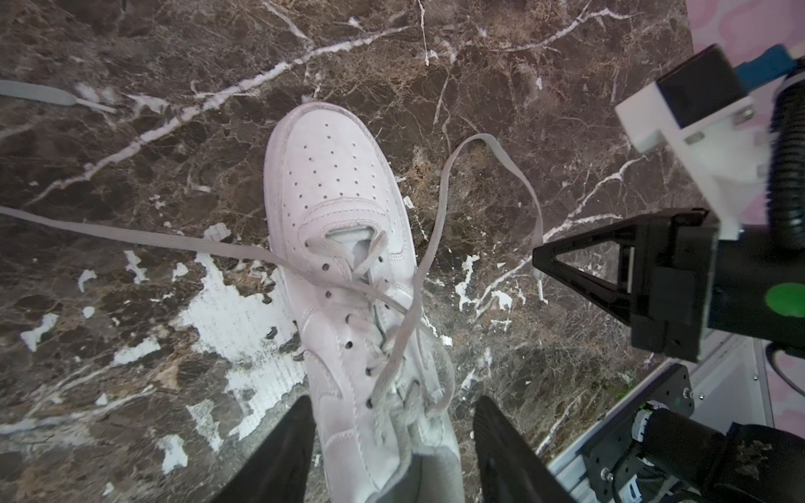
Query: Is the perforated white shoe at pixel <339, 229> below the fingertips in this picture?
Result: No.
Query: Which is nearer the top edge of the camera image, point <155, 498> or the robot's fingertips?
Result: The robot's fingertips are nearer the top of the camera image than point <155, 498>.
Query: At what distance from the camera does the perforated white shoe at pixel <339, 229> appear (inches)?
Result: Somewhere near 6.0 inches.
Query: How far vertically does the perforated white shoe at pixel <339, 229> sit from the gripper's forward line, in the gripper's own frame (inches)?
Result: 1.2 inches up relative to the gripper axis.
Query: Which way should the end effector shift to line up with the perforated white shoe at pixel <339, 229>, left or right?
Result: left
